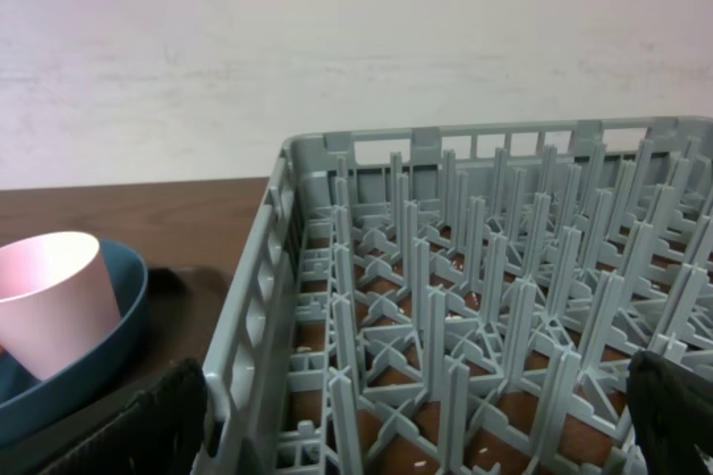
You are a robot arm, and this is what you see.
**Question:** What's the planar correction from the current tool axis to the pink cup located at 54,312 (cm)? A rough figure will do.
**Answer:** The gripper should go 21 centimeters to the left and 8 centimeters down.

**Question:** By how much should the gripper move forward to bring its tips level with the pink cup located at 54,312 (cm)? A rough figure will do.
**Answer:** 14 centimeters in the pointing direction.

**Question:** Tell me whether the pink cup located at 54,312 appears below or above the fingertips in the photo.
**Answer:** In the photo, the pink cup located at 54,312 is above the fingertips.

